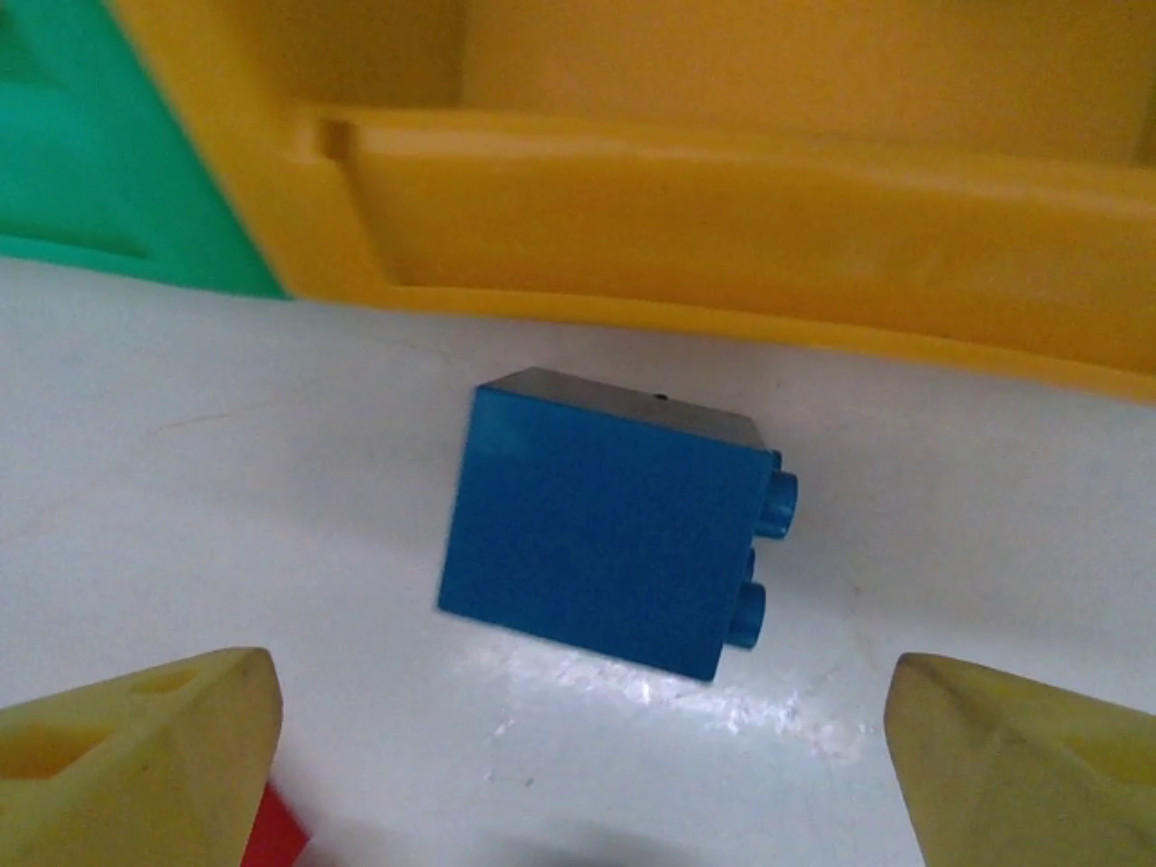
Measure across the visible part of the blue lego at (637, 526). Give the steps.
Actual size ≈ 3.8 cm
Edges: (458, 481), (754, 556)
Size in the image = √((754 − 458)² + (556 − 481)²) = 305 px
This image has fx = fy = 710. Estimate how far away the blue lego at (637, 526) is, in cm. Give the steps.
Distance = focal length × actual size / size in the image = 710 × 3.8 / 305 = 8.8 cm
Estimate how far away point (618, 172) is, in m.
0.07
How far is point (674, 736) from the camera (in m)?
0.13
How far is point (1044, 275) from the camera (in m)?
0.07
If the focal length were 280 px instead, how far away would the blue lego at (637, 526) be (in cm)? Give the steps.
Distance = focal length × actual size / size in the image = 280 × 3.8 / 305 = 3.5 cm
